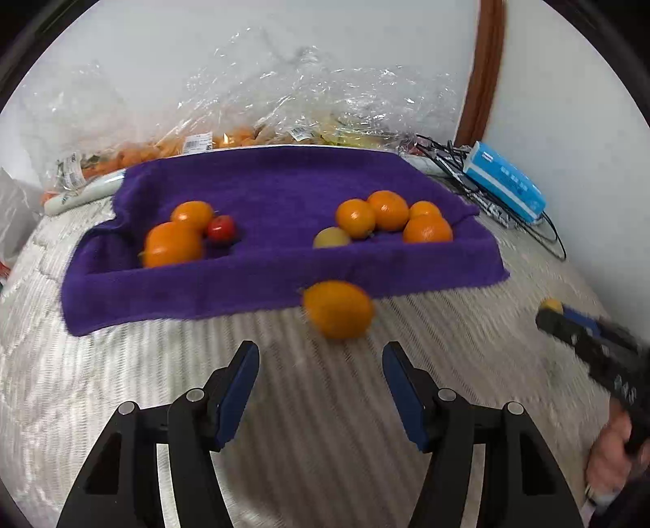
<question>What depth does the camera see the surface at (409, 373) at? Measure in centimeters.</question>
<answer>8.7 cm</answer>
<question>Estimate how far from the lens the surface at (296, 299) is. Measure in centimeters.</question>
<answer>15.5 cm</answer>
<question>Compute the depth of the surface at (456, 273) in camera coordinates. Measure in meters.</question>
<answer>0.182 m</answer>
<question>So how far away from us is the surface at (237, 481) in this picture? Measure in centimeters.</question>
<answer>8.4 cm</answer>
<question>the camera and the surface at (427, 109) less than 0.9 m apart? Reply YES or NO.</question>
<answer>YES</answer>
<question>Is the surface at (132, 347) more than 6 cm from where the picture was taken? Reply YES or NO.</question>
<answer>YES</answer>
